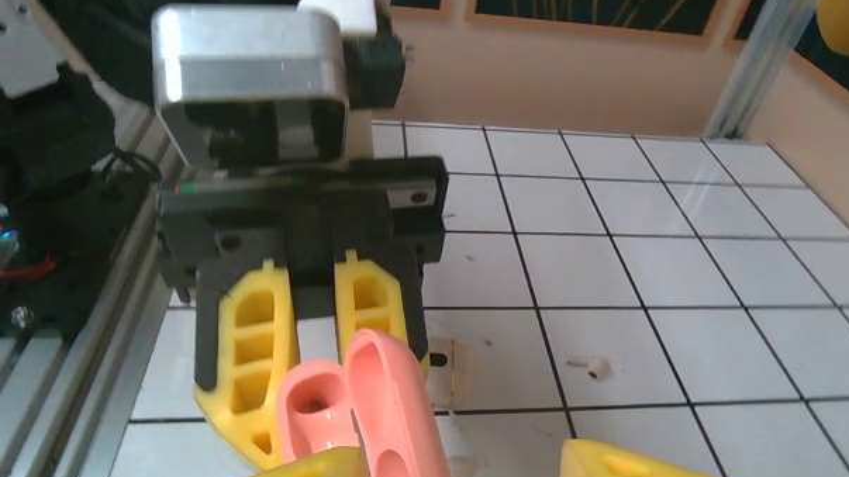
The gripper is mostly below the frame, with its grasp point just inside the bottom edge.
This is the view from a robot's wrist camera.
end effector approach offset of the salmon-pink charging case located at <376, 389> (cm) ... 4.7
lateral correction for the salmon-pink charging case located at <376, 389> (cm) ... left 2.1
